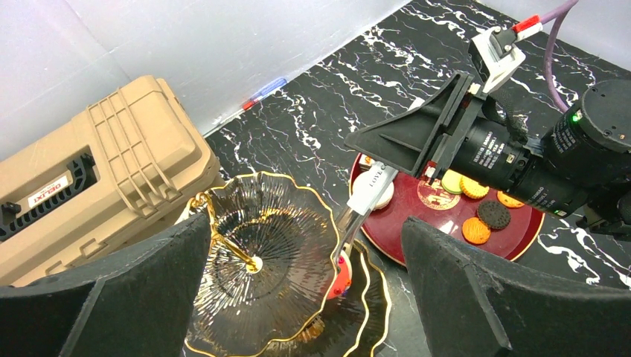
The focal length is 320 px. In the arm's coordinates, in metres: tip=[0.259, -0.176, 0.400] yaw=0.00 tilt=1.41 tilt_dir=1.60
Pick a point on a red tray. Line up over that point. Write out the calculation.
Red tray: at (421, 200)
Where the gripper would land: (334, 282)
Error right in the image ≈ 0.129 m
Error up in the image ≈ 0.187 m
Image right, in the arm's axes = (cos(yaw), sin(yaw)) = (cos(0.00), sin(0.00)) = (1.000, 0.000)
Image up, in the arm's axes = (-sin(yaw), cos(yaw)) = (0.000, 1.000)
Move = error right × image right + error up × image up = 0.129 × (1.000, 0.000) + 0.187 × (0.000, 1.000) = (0.129, 0.187) m
Goal = tip + move = (0.259, -0.176) + (0.129, 0.187) = (0.388, 0.011) m
Distance to move = √(0.129² + 0.187²) = 0.227 m
Lined up to begin with (within 0.02 m)? 0.227 ≥ 0.02, so no
